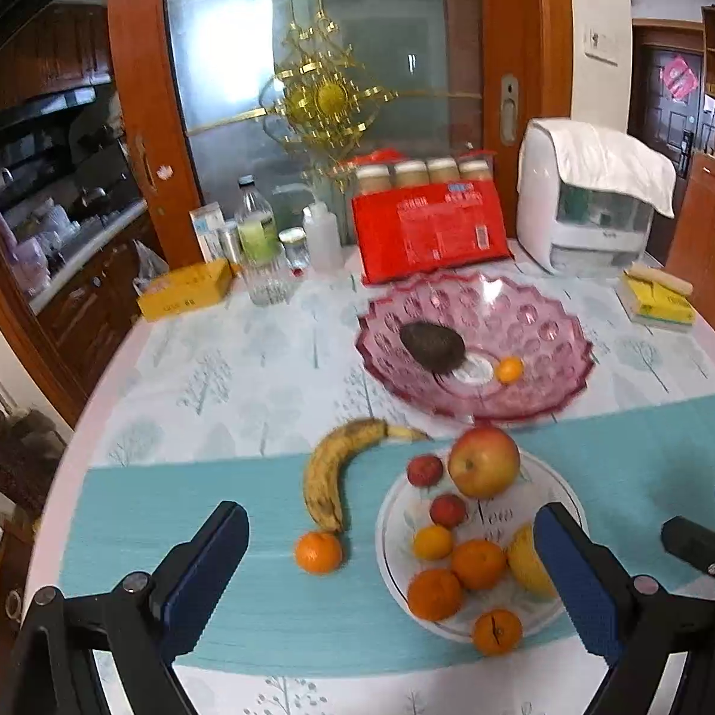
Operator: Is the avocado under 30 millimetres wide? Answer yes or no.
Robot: no
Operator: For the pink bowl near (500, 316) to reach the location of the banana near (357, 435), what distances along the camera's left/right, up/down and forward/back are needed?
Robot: left: 186 millimetres, then down: 152 millimetres, then back: 116 millimetres
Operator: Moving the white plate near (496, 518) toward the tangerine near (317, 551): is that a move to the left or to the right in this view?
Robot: left
